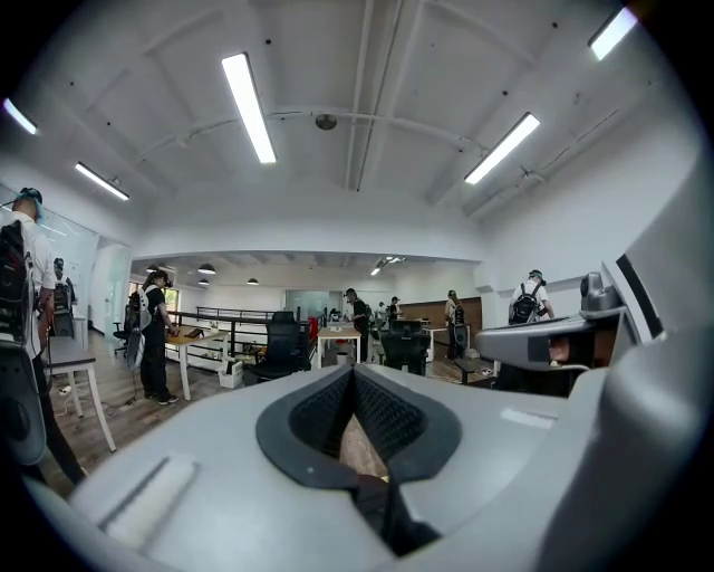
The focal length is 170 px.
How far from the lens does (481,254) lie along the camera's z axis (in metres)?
3.123

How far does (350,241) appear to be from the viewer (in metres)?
2.845

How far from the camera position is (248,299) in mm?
4635

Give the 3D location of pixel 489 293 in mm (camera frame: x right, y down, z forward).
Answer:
(3013, 229, 3108)

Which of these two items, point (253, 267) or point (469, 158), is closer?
point (469, 158)

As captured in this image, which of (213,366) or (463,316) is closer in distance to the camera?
(213,366)

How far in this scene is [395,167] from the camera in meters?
2.551

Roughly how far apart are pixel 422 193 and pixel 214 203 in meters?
4.294

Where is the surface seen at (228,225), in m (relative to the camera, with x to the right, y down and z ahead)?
(-2.321, -1.081, 2.638)

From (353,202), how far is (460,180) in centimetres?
206.6

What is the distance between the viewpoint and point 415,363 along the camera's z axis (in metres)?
1.733

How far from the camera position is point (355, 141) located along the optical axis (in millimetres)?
2056

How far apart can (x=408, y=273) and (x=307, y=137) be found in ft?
15.755

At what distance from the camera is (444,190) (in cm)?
272.3

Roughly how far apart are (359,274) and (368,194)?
2754 millimetres

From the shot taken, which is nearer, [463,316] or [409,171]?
[409,171]

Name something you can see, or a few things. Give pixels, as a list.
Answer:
- black webbing strap (379, 511)

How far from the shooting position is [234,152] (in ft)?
6.918
